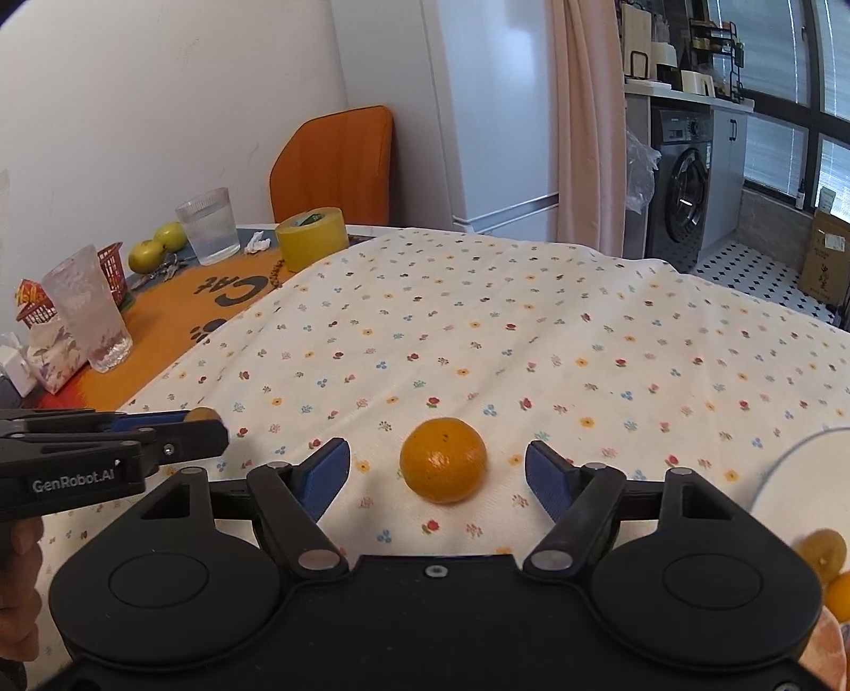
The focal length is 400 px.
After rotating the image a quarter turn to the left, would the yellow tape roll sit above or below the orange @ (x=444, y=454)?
Below.
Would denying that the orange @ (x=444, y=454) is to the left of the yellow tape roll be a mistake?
No.
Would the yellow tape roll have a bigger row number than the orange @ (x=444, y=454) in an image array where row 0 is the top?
No.
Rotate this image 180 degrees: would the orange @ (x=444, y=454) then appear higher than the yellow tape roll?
Yes.
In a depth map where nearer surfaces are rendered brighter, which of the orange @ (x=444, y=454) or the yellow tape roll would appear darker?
The yellow tape roll.
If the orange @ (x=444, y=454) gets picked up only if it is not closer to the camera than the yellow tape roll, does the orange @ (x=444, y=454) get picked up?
No.
